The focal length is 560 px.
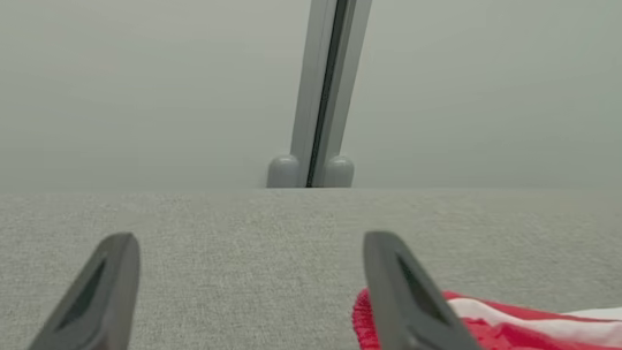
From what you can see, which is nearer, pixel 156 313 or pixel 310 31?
pixel 156 313

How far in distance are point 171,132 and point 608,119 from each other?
600 mm

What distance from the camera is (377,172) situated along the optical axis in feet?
2.542

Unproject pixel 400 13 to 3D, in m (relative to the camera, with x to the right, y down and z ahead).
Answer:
(0.102, -0.187, 0.676)

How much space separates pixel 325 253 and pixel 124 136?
42.1 centimetres

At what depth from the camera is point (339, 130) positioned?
73.4 centimetres

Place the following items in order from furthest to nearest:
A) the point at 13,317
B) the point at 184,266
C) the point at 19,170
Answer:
the point at 19,170
the point at 184,266
the point at 13,317

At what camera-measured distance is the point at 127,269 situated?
0.091 metres

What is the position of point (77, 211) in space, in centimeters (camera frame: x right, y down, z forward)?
(-14.2, 2.2, 33.3)

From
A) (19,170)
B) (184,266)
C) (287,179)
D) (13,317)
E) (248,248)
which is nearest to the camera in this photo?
(13,317)

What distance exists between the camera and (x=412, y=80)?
72.1 cm

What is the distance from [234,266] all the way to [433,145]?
20.87 inches

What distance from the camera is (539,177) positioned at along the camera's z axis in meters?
0.845

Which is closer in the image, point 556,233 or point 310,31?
point 556,233

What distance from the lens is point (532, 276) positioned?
1.050 feet

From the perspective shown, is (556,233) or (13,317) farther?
(556,233)

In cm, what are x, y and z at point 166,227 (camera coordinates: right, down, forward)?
(-8.5, 3.1, 32.8)

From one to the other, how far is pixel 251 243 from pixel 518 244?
16.4cm

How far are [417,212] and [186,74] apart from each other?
1.198 feet

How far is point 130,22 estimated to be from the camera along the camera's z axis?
603mm

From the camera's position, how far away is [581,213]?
1.363 ft

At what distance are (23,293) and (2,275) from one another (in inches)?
0.78

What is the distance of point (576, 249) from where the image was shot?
1.175 feet
